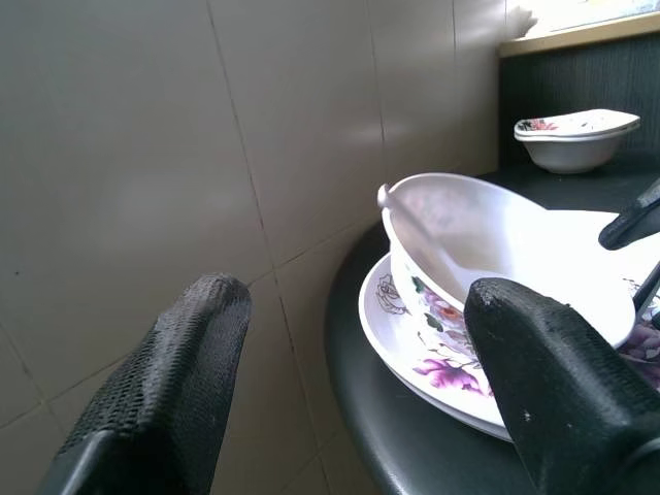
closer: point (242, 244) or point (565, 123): point (242, 244)
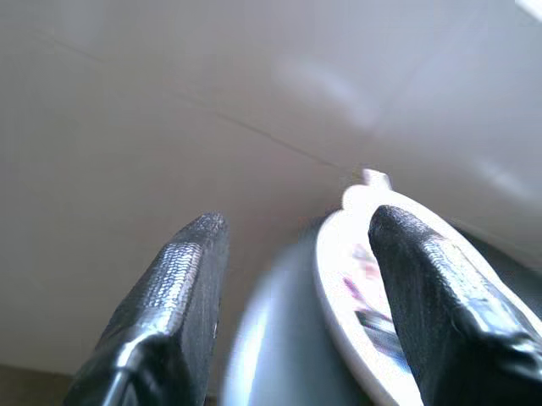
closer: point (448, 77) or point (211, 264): point (211, 264)
